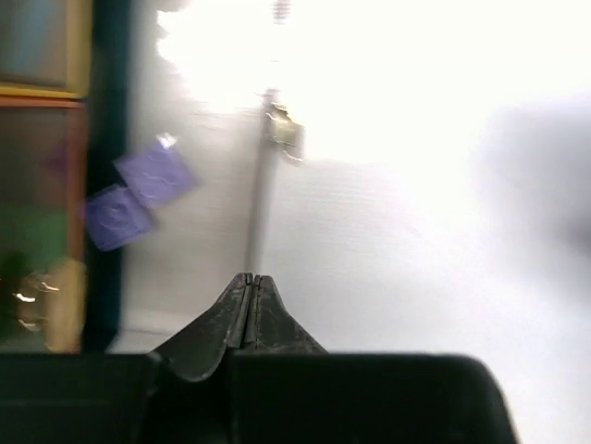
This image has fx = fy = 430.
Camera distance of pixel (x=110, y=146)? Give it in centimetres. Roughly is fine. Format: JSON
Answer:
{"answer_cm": 27}
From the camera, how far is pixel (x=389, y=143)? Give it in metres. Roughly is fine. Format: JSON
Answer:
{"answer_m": 0.28}
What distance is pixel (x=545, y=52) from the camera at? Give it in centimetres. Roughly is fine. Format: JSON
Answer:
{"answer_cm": 27}
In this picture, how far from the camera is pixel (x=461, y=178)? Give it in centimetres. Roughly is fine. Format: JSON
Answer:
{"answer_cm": 29}
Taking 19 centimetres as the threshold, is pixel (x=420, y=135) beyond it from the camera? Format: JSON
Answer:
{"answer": true}
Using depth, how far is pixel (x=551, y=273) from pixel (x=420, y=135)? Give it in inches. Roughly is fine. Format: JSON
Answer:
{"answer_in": 6}
